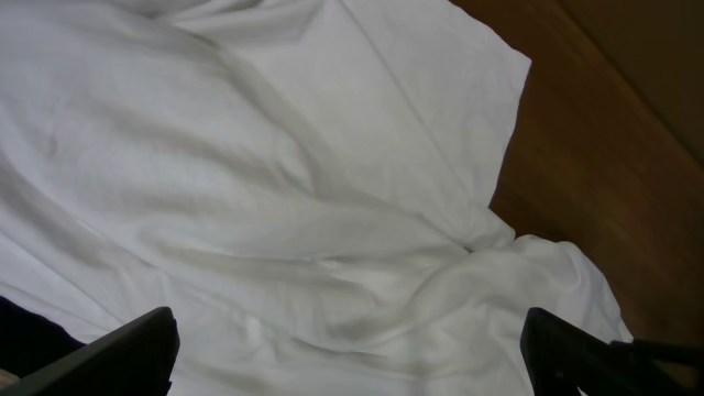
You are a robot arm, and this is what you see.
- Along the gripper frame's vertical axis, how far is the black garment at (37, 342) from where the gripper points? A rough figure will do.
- The black garment at (37, 342) is 81 mm down.
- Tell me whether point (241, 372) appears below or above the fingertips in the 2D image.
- In the 2D image, point (241, 372) is below the fingertips.
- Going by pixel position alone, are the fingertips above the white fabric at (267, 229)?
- No.
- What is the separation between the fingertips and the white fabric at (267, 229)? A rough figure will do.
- About 163 mm straight-line.
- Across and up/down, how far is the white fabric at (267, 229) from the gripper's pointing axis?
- You'd move 58 mm left and 55 mm down.
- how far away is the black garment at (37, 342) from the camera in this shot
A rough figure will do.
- It's roughly 191 mm from the lens.
